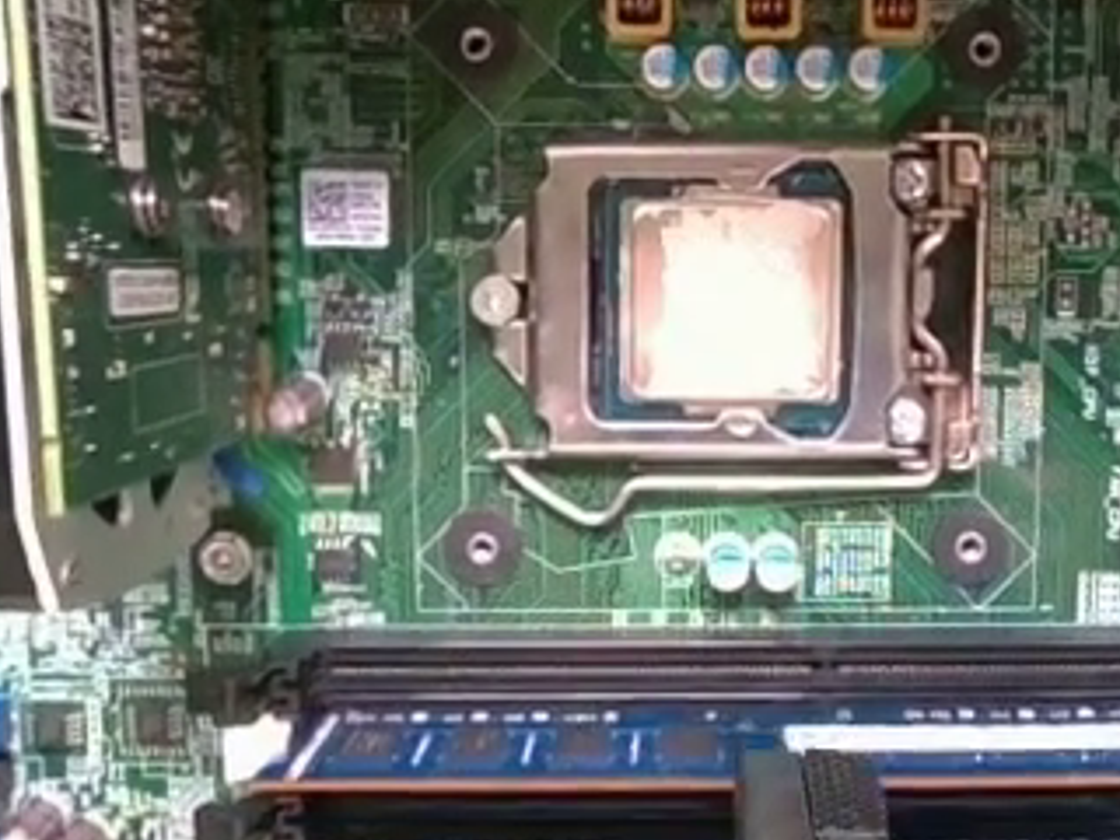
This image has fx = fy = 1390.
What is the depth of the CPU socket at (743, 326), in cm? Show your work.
Actual size: about 7.2 cm
Endpoints: (496, 336), (978, 317)
Size in pixels = sqrt((978 - 496)^2 + (336 - 317)^2) = 482 px
Depth = focal length * actual size / size in pixels = 1390 * 7.2 / 482 = 20.8 cm
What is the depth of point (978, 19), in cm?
20.4
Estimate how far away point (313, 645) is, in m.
0.212
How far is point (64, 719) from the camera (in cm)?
21.3
